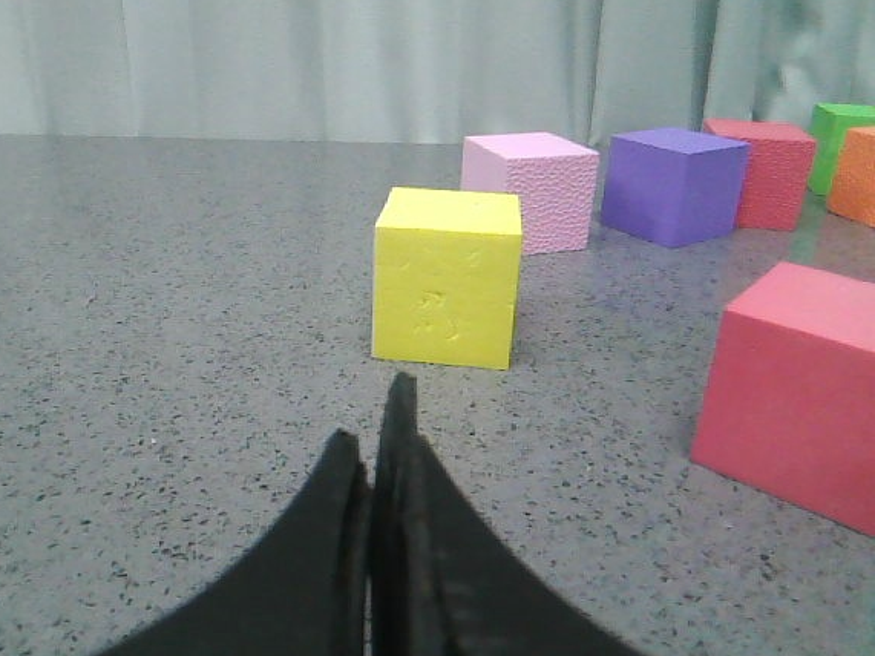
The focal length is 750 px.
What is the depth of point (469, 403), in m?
0.297
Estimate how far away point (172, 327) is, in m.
0.356
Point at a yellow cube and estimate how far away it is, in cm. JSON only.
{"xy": [448, 244], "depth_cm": 30.3}
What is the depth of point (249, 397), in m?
0.298
